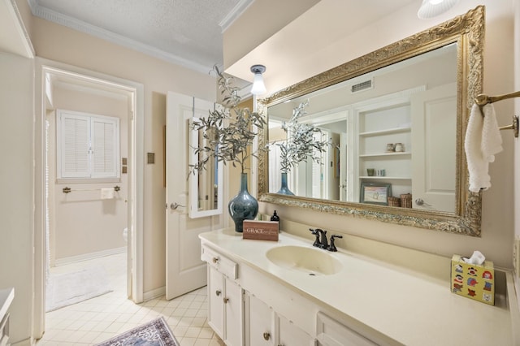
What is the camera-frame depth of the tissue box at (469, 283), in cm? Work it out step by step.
Edge pixels: (453, 255), (493, 305)
Physical size parallel to the image plane ~ 23.0 cm
Size in the image = sqrt((493 - 453)**2 + (305 - 255)**2) = 64 px
Focal length ~ 220 px
Distance = focal length * physical size / size in the image = 220 * 23.0 / 64 = 79.1 cm
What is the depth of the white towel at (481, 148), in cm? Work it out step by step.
Edge pixels: (476, 103), (476, 192)
Physical size parallel to the image plane ~ 27.0 cm
Size in the image = 192 - 103 = 89 px
Distance = focal length * physical size / size in the image = 220 * 27.0 / 89 = 66.7 cm
